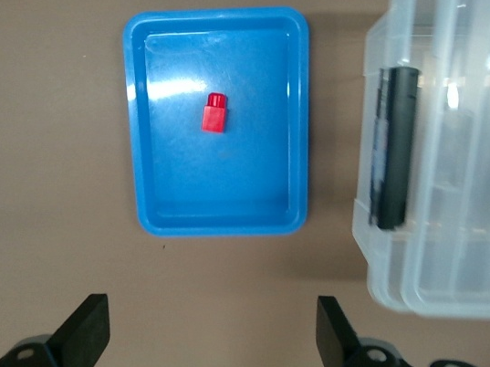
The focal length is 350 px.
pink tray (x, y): no pink tray in this image
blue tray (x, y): [213, 225]
